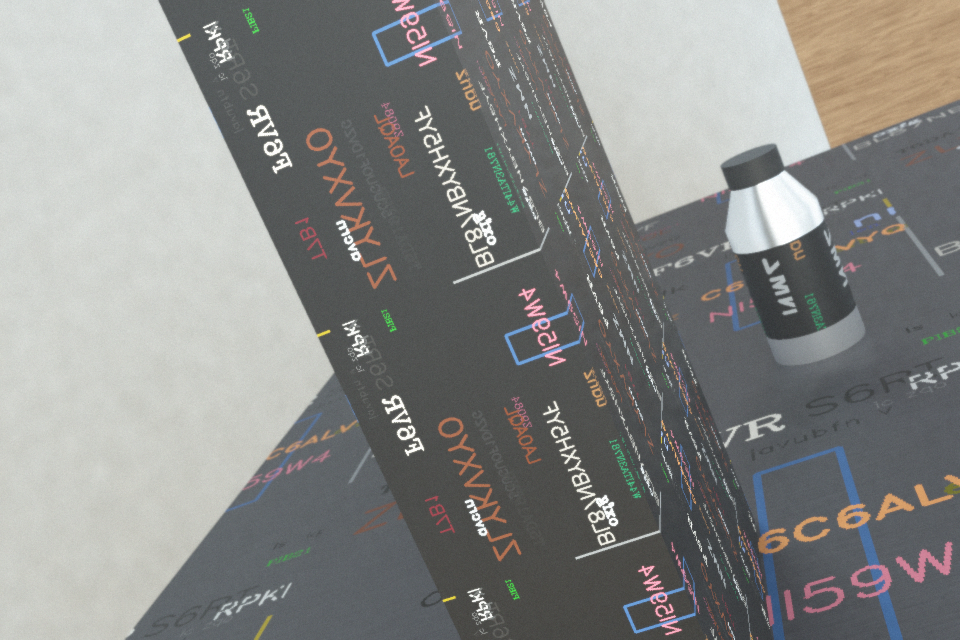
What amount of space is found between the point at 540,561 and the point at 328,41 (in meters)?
0.13

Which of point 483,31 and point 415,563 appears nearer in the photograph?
point 483,31

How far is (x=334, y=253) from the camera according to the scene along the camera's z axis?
0.28m

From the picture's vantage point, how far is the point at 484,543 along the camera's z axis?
30.0 centimetres

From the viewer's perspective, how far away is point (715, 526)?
388 mm

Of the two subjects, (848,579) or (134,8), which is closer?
(848,579)

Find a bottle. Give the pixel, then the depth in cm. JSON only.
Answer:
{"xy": [788, 260], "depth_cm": 63.0}

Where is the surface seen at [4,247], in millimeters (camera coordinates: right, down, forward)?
(-1080, -165, 2857)

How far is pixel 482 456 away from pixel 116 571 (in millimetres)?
2834

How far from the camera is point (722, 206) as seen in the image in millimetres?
1074

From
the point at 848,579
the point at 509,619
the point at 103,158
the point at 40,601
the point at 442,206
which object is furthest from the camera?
the point at 103,158

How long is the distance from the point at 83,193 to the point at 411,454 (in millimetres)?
2887

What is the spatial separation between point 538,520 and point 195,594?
0.45 meters

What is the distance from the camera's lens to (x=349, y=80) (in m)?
0.27

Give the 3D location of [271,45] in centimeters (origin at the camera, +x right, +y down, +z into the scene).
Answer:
(-4.5, -6.0, 27.3)

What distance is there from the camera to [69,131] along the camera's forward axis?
3.00 metres

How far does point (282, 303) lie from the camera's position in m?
3.36

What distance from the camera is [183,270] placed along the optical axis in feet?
10.39
